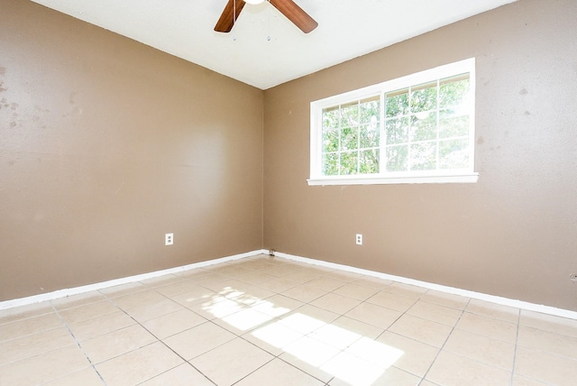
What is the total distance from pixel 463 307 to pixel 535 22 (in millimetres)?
2147

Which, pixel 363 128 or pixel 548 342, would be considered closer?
pixel 548 342

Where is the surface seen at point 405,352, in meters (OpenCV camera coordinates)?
(0.62, 0.84, 1.43)

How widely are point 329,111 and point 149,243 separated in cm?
252

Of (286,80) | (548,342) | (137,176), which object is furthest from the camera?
(286,80)

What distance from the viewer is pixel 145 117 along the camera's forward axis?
2.70 meters

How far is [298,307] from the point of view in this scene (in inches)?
79.6

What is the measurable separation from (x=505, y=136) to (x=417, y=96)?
2.73 ft

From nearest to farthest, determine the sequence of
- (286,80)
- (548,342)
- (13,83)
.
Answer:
(548,342) → (13,83) → (286,80)

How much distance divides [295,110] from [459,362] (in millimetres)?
2978

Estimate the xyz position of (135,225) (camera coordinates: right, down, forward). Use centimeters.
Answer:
(-148, 31, 262)

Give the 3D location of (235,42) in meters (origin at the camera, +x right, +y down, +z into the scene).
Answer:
(-0.52, -1.48, 2.67)

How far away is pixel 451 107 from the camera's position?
2393 millimetres

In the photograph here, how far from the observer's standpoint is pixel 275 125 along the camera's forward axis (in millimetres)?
3734

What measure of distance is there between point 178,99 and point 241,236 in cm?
182

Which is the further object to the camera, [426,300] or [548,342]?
[426,300]

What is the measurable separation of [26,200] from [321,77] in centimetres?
303

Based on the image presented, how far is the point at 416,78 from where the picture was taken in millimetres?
2531

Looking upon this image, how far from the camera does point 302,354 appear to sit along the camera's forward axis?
141 cm

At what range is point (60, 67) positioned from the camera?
2.20 meters

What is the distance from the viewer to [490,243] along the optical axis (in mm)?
2121

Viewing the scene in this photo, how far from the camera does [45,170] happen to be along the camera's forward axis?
2141 mm

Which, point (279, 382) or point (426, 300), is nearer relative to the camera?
point (279, 382)
